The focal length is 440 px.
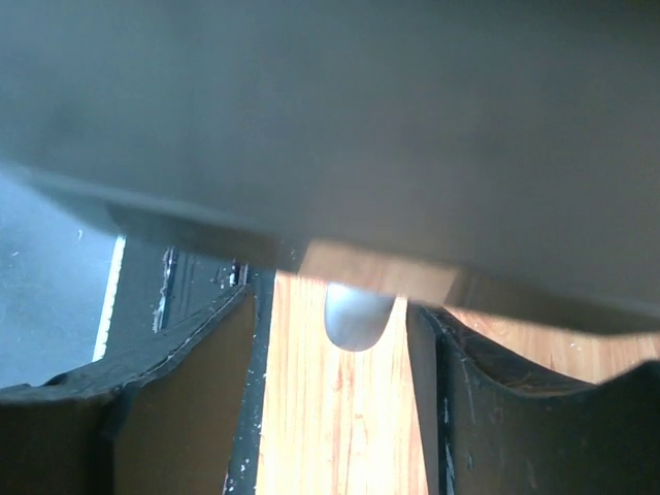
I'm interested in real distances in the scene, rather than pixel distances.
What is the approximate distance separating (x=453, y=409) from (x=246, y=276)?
301 mm

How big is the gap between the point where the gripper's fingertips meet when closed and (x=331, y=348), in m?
0.186

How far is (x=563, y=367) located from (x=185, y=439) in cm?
25.7

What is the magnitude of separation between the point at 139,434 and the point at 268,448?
0.275 meters

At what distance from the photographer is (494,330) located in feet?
0.960

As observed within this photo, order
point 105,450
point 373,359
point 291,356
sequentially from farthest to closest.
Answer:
point 291,356
point 373,359
point 105,450

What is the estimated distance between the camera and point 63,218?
45.2cm

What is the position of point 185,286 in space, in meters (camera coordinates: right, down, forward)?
(-0.123, 0.033, 0.382)

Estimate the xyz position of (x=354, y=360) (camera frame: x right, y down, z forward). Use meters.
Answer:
(0.018, 0.081, 0.317)

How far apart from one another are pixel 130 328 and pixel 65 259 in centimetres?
11.3

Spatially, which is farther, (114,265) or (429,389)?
(114,265)

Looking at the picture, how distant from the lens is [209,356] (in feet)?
0.341

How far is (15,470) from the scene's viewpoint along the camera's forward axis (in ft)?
0.163

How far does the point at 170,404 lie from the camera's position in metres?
0.082

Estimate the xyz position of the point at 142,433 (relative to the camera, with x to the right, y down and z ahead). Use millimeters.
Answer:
(-30, 30, 72)

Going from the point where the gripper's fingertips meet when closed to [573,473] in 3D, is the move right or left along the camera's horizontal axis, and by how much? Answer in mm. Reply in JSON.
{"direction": "right", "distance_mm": 26}

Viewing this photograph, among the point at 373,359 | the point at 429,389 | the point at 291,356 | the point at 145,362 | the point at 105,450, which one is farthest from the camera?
the point at 291,356

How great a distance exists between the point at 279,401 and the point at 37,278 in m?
0.285

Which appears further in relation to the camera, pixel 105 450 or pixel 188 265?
pixel 188 265

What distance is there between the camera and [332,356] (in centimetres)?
32.4

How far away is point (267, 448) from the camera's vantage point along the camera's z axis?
32.0 cm

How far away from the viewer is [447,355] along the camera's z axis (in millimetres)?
89

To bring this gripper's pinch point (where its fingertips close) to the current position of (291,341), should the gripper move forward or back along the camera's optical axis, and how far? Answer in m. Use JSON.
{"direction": "forward", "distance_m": 0.188}

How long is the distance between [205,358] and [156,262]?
12.66 inches

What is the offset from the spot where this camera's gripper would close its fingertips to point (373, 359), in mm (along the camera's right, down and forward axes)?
(32, 62, 163)

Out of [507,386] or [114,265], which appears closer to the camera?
[507,386]

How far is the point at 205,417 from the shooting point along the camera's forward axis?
0.102 meters
